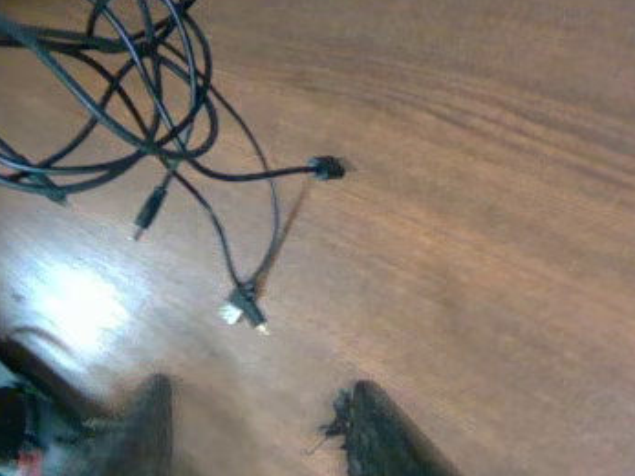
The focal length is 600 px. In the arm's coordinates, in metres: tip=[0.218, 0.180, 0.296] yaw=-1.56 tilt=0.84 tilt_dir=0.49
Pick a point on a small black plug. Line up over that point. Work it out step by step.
Small black plug: pixel (326, 163)
Going straight down, the gripper lands at: (500, 380)
Error right in the picture ≈ -0.107 m
Error up in the picture ≈ 0.152 m
Picture right, in the arm's axes = (cos(yaw), sin(yaw)) = (cos(-1.56), sin(-1.56)) = (0.011, -1.000)
Picture up, in the arm's axes = (-sin(yaw), cos(yaw)) = (1.000, 0.011)
Move = error right × picture right + error up × picture up = -0.107 × (0.011, -1.000) + 0.152 × (1.000, 0.011) = (0.151, 0.109) m
New position = tip + move = (0.218, 0.180) + (0.151, 0.109) = (0.369, 0.289) m
Length of the move = √(0.151² + 0.109²) = 0.186 m
Lined up already (within 0.02 m)? 0.186 ≥ 0.02, so no
